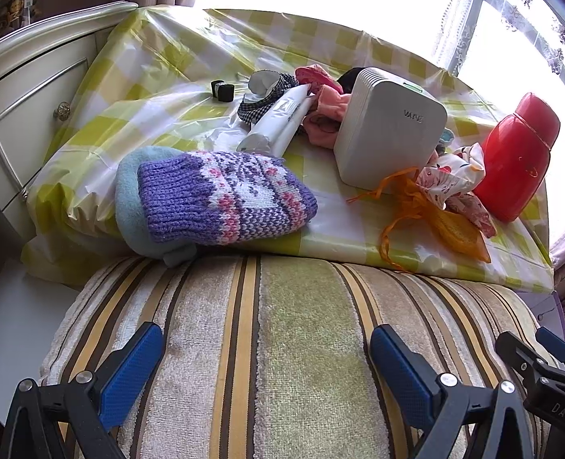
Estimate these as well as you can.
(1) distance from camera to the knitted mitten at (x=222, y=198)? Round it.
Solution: Its depth is about 6 in.
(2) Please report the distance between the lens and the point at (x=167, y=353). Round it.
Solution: Depth: 4 in.
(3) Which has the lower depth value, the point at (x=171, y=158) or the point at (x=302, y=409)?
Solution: That's the point at (x=302, y=409).
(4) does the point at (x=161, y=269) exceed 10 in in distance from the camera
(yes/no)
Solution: no
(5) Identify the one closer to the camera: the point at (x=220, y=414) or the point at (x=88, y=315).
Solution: The point at (x=220, y=414) sits closer.
